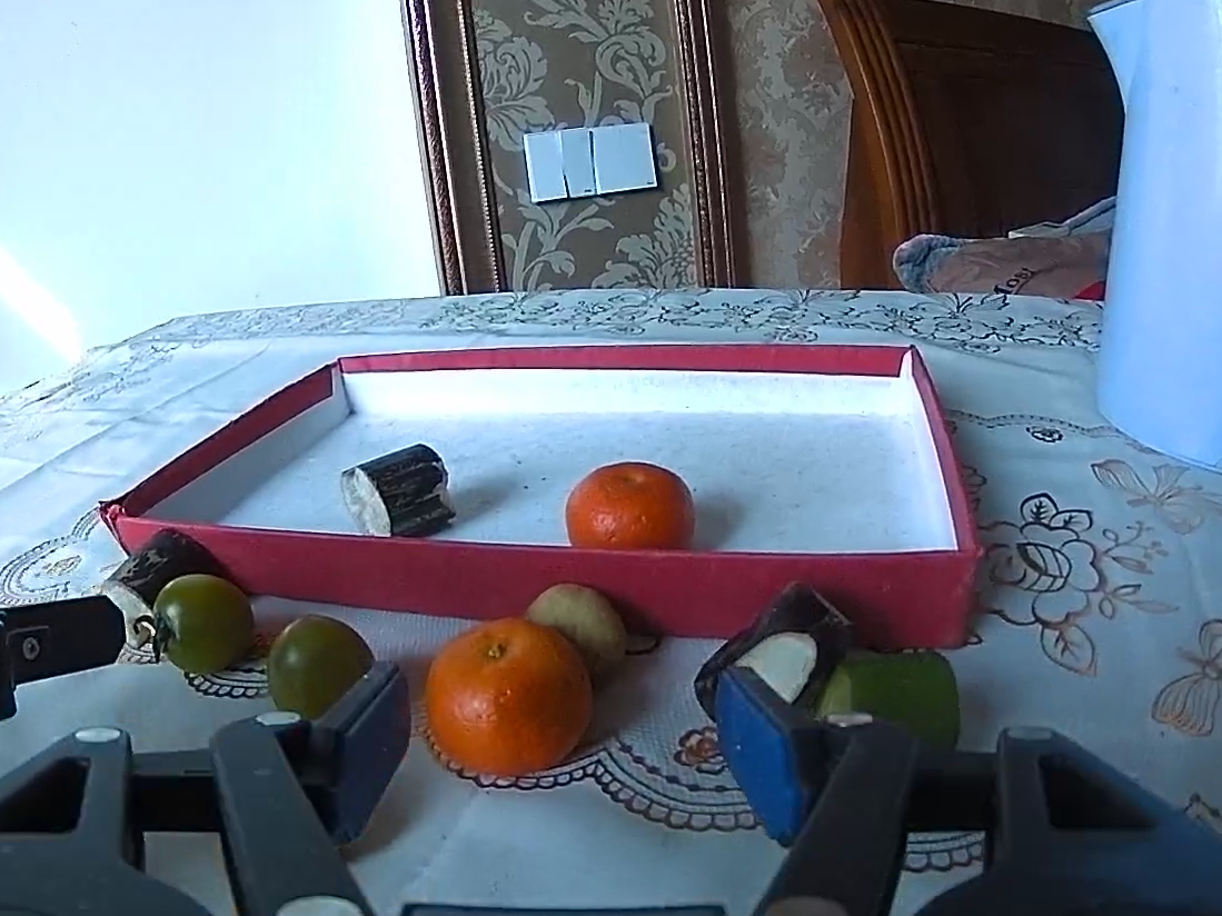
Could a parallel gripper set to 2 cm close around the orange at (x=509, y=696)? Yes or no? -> No.
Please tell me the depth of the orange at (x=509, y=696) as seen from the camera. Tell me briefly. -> In camera coordinates, the orange at (x=509, y=696) has a depth of 7.6 in.
